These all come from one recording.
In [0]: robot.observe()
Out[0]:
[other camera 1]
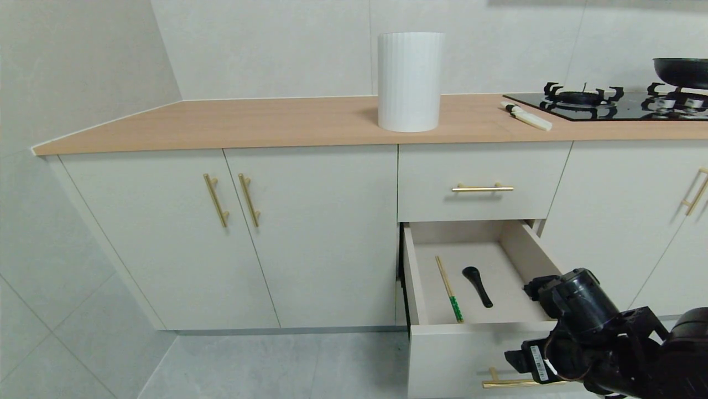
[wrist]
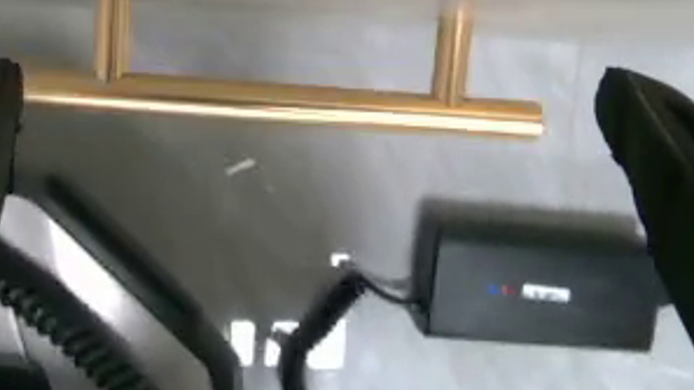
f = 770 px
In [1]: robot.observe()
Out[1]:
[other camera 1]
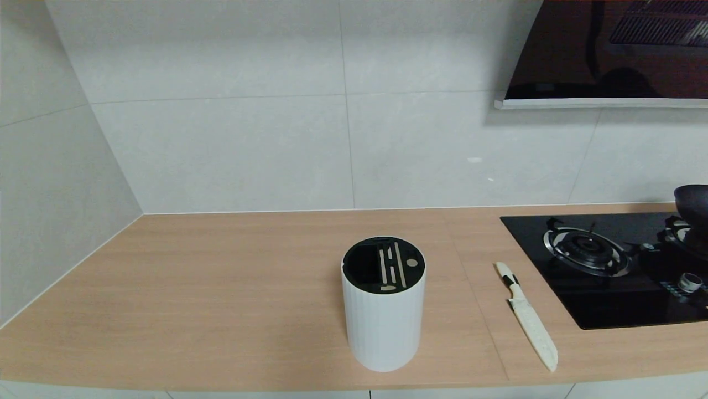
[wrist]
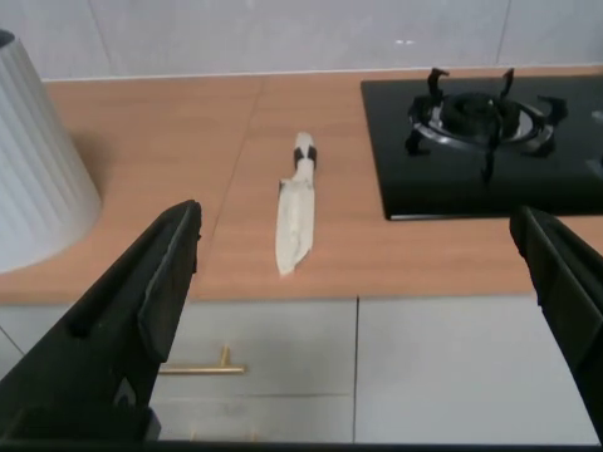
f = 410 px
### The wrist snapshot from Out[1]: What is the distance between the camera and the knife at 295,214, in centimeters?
47.5

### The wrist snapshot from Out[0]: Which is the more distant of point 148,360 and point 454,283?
point 454,283

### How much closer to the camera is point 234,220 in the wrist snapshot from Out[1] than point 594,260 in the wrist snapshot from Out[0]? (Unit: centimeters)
24.4

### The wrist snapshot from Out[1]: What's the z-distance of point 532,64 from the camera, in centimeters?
85.8

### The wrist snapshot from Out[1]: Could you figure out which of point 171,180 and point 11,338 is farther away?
point 171,180

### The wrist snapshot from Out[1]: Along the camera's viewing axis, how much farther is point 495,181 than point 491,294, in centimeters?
11.6

